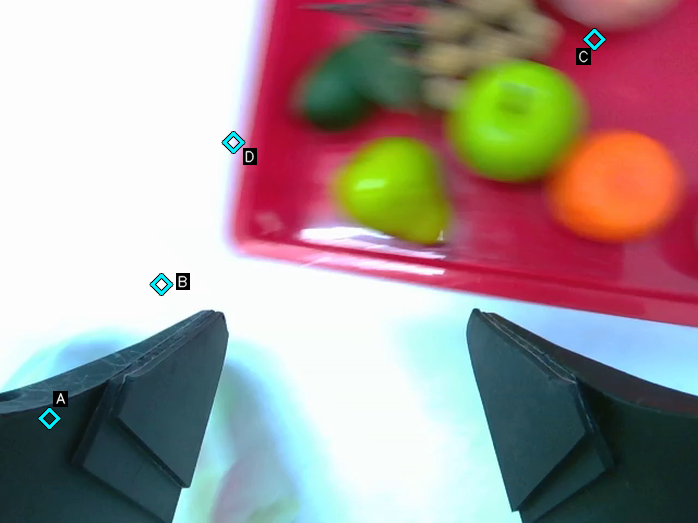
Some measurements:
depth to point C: 32.6 cm
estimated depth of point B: 41.2 cm
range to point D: 40.1 cm
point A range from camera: 6.1 cm
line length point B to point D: 15.3 cm
